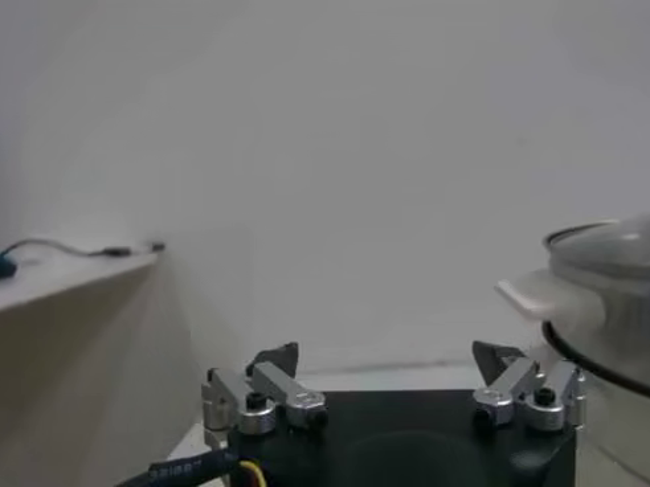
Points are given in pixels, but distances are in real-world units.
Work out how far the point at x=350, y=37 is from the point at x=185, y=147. 28.2cm
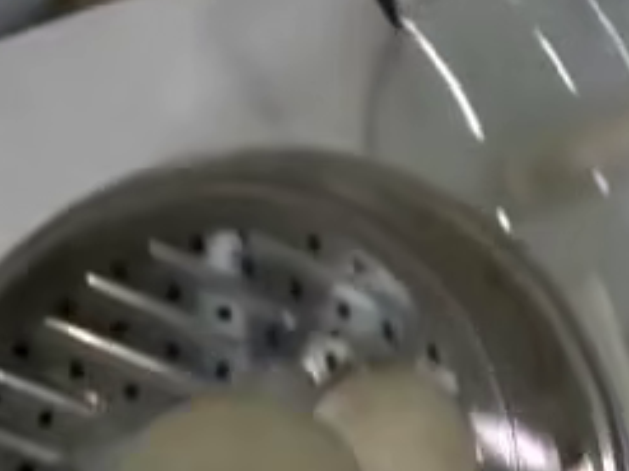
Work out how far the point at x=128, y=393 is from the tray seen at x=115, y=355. 1.8cm
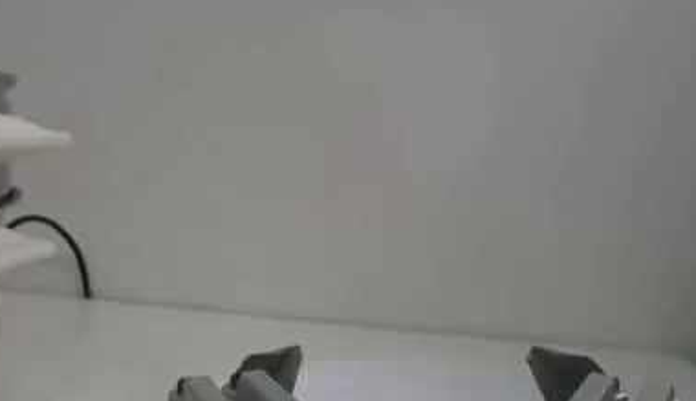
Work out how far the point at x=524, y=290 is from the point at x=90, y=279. 45.2cm
